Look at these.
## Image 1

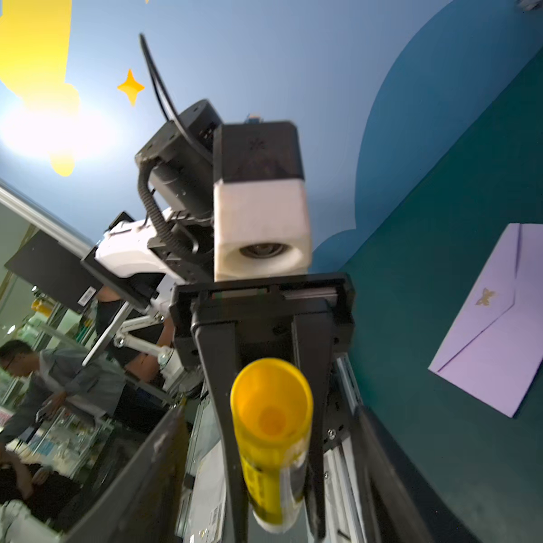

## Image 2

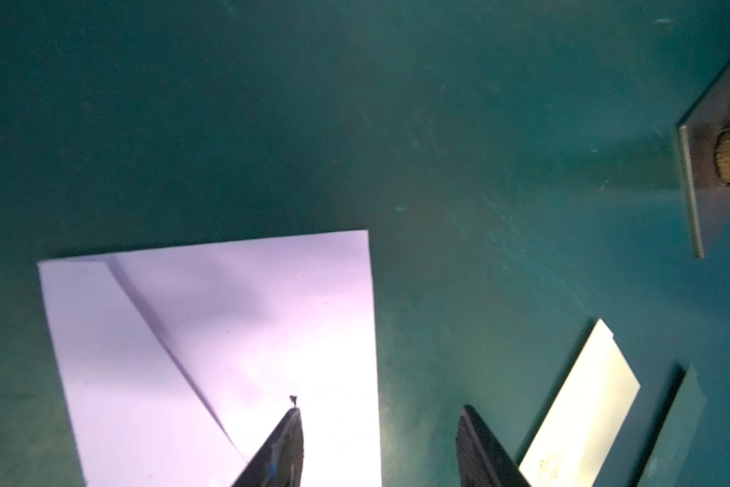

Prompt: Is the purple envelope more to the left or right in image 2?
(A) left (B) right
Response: A

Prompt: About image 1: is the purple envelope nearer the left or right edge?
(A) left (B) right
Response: B

